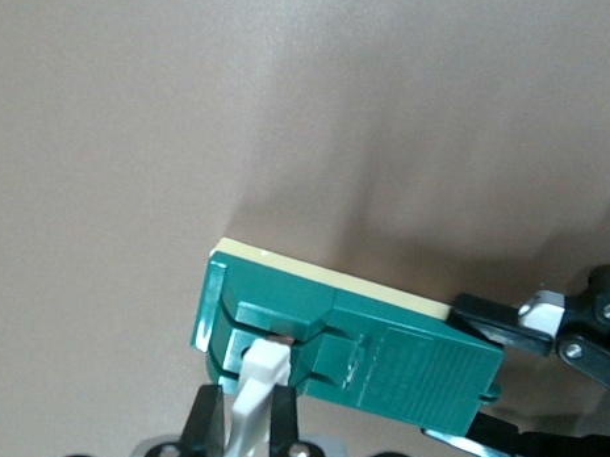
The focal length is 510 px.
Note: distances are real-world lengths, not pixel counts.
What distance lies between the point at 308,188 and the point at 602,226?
11.4 cm

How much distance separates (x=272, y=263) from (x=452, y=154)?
0.268 feet

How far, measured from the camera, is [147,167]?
21.3cm

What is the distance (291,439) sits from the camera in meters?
0.126

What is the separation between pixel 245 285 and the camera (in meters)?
0.184

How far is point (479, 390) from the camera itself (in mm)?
194

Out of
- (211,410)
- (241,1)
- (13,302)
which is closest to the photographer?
(211,410)

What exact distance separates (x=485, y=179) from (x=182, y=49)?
0.419 feet

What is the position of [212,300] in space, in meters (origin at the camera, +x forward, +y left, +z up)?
(0.198, 0.036, -0.028)

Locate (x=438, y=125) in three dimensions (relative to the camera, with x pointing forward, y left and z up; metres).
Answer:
(0.195, -0.050, 0.039)

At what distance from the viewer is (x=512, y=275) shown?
0.685 ft

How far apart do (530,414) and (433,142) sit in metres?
0.129

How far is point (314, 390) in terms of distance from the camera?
19.6cm

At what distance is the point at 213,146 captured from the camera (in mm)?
207

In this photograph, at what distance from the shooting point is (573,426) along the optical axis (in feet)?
0.742

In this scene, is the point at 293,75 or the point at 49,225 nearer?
the point at 293,75

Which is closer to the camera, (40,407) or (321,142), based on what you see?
(321,142)

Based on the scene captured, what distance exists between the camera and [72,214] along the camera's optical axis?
223 millimetres

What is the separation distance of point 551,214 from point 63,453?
268 mm

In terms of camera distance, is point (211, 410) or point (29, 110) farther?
point (29, 110)

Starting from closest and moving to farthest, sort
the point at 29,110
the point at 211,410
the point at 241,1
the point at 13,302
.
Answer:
1. the point at 211,410
2. the point at 241,1
3. the point at 29,110
4. the point at 13,302

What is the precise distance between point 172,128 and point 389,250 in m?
0.102

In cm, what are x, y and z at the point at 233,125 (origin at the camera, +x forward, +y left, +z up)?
(20.3, 2.9, 4.1)
